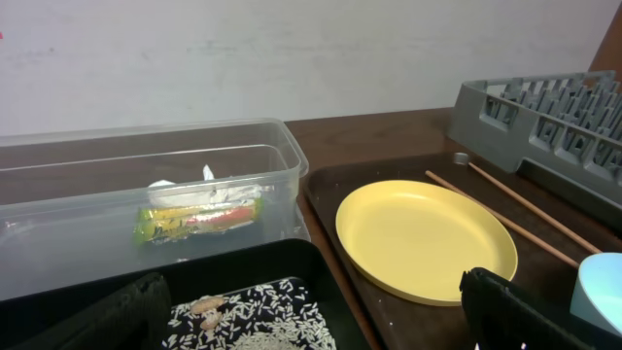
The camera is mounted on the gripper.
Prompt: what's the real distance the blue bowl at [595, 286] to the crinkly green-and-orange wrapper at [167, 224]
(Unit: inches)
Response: Somewhere around 15 inches.

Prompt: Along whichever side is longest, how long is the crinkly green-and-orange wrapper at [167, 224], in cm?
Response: It measures roughly 10 centimetres.

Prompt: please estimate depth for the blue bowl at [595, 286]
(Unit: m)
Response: 0.27 metres from the camera.

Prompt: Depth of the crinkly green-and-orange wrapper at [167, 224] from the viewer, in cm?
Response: About 26 centimetres.

